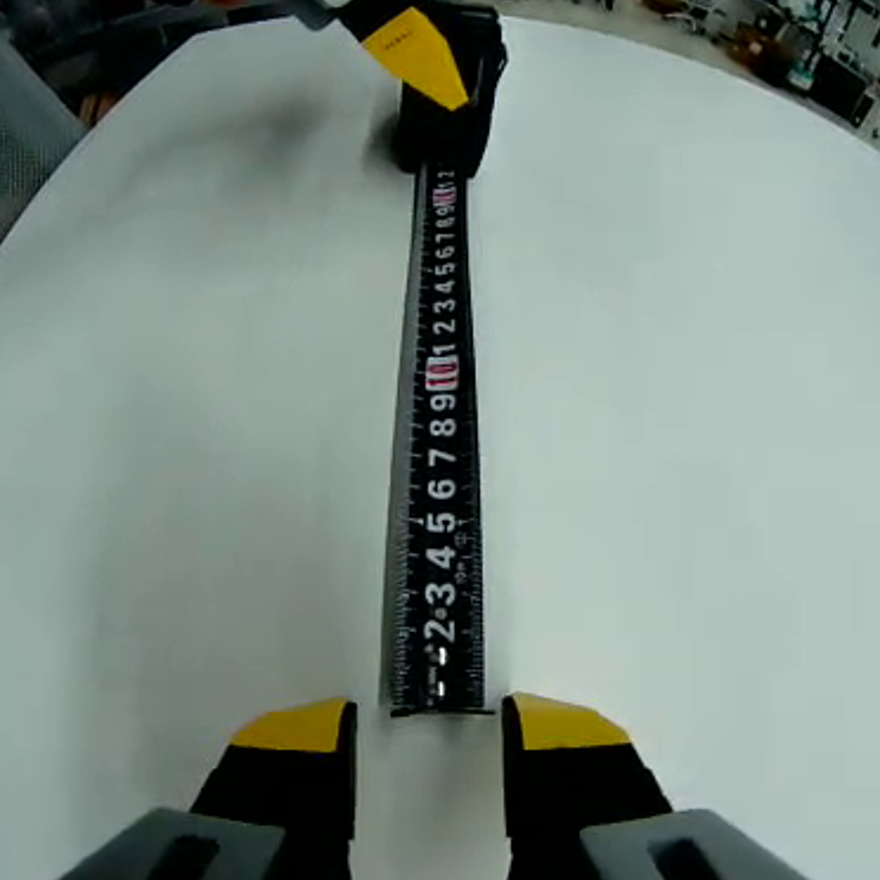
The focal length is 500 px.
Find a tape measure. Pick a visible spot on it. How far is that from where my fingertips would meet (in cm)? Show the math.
Where the fingertips would meet: at (453, 690), depth ≈ 12.5 cm
Tape measure: at (436, 673), depth ≈ 11.7 cm
Ahead = object depth - fingertip depth = 11.7 - 12.5 = -0.8 cm
Right of the fingertips ≈ -0.5 cm
Down from the fingertips ≈ -0.9 cm
Distance = √(ahead² + right² + down²) = √((-0.8)² + (-0.5)² + (-0.9)²) = 1.3 cm
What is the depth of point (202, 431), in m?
0.158
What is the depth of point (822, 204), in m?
0.273
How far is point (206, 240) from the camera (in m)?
0.197
